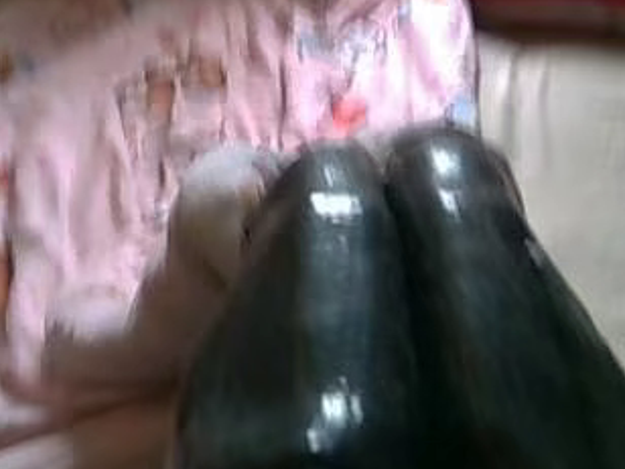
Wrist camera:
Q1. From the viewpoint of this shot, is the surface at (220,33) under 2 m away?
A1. Yes.

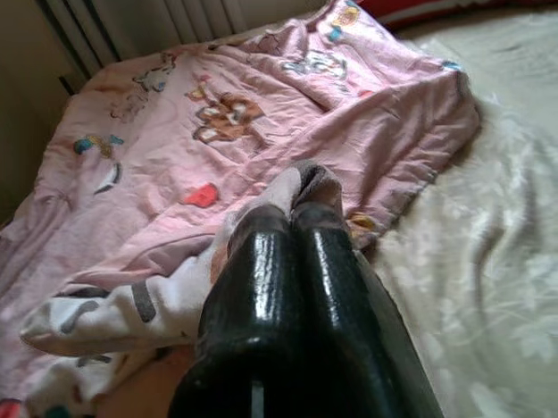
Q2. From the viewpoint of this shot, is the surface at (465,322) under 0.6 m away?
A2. Yes.

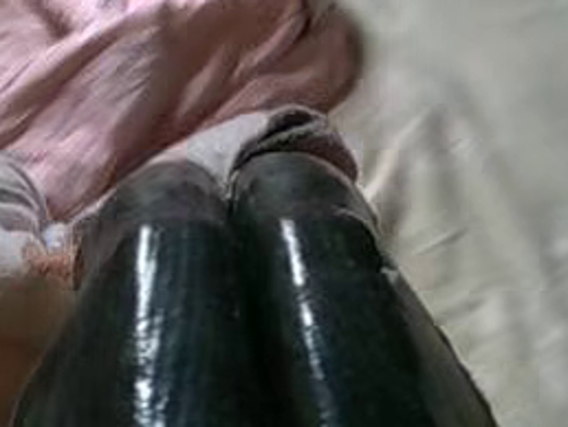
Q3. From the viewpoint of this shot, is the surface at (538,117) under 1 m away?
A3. Yes.

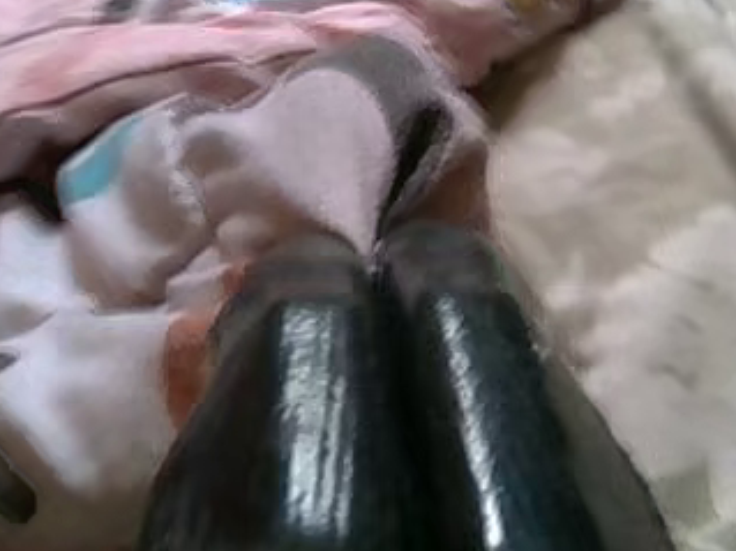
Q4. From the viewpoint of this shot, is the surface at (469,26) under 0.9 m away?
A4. Yes.

